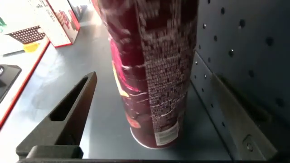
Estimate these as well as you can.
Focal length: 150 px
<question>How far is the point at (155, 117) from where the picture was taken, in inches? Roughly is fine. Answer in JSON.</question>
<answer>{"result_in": 5}</answer>
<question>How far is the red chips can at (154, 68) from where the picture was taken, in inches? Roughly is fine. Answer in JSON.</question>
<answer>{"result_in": 3}</answer>
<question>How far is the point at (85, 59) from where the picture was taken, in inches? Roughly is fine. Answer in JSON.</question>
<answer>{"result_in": 13}</answer>
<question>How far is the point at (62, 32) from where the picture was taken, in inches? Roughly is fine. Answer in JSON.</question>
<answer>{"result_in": 13}</answer>
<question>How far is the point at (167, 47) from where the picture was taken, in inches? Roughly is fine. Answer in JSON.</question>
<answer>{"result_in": 3}</answer>
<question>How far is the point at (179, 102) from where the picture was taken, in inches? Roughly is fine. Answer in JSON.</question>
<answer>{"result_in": 4}</answer>
